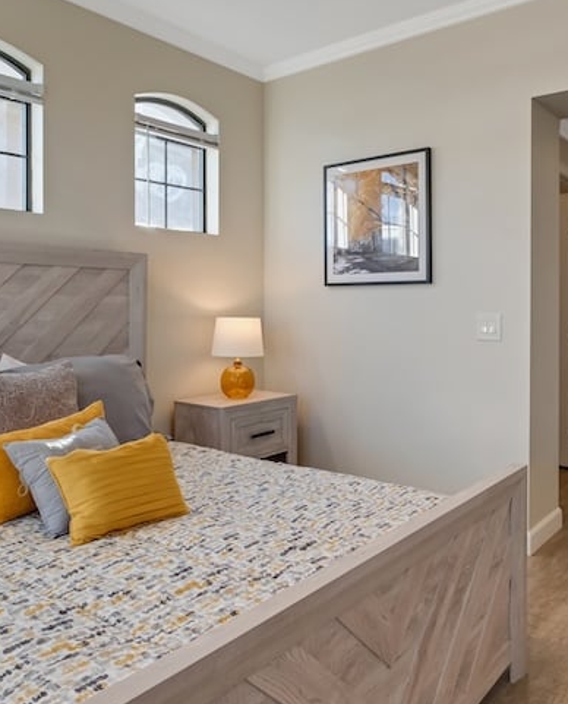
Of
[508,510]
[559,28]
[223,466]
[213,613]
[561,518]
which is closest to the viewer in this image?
[213,613]

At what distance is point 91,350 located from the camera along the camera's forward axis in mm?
3288

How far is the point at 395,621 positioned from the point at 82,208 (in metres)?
2.54

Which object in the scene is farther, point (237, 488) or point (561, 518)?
point (561, 518)

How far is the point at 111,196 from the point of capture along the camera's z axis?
11.3ft

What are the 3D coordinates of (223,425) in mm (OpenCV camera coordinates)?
(-328, 393, 3584)

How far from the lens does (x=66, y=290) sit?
317cm

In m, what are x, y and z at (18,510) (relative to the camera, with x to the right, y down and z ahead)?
(-0.82, 0.49, 2.04)

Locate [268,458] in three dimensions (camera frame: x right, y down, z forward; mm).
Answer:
(-93, 634, 3971)

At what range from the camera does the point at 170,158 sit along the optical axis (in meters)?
3.88

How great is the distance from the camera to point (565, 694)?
2.21 metres

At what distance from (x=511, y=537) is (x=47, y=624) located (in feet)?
4.93

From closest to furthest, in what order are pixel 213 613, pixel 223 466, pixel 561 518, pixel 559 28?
pixel 213 613
pixel 223 466
pixel 559 28
pixel 561 518

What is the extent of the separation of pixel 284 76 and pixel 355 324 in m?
1.66

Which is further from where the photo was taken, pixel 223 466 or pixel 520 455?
pixel 520 455

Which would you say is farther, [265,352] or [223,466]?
[265,352]

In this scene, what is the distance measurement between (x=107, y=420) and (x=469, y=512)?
143cm

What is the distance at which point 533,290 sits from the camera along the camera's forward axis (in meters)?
3.36

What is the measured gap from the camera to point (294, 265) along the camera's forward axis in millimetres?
4254

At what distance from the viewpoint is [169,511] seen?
6.72 ft

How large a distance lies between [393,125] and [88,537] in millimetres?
2882

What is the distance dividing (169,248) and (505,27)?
209cm

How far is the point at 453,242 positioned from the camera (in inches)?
142
